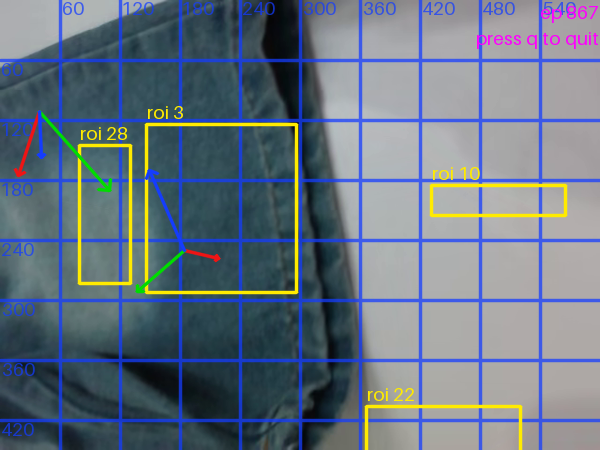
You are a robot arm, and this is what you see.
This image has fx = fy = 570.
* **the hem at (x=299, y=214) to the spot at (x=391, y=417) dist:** 7.3 cm.
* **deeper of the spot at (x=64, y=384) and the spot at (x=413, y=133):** The spot at (x=64, y=384).
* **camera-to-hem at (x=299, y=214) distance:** 19.6 cm.
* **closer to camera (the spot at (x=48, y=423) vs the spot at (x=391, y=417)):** The spot at (x=391, y=417).
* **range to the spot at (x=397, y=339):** 18.2 cm.
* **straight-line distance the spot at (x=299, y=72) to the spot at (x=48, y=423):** 22.9 cm.
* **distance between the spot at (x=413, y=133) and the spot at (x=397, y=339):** 6.5 cm.
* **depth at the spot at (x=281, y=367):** 20.6 cm.
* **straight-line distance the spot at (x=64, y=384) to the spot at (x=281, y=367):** 11.9 cm.
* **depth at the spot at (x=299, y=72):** 19.3 cm.
